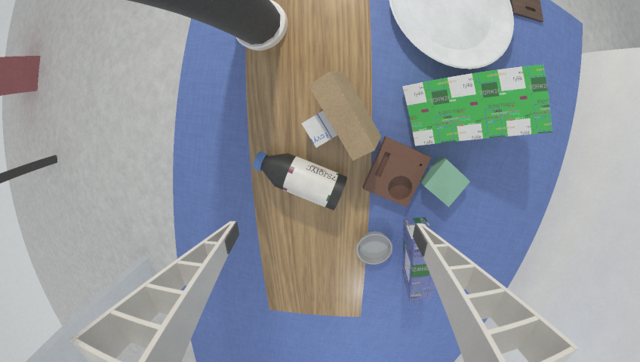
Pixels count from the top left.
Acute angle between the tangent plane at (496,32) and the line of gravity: 61°
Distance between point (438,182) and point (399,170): 0.068 metres
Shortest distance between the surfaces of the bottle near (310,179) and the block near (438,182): 0.126 metres
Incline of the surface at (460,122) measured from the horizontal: 27°
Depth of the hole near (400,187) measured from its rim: 0.015 metres
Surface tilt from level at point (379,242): 0°
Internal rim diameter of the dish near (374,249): 0.060 metres
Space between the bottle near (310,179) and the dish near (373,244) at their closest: 0.079 metres
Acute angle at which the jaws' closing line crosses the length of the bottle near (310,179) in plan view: 21°
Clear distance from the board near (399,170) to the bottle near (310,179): 0.032 metres
